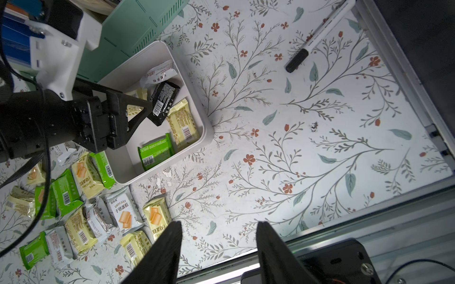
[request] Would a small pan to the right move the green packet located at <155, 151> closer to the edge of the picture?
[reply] yes
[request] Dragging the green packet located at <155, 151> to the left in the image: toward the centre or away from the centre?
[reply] away from the centre
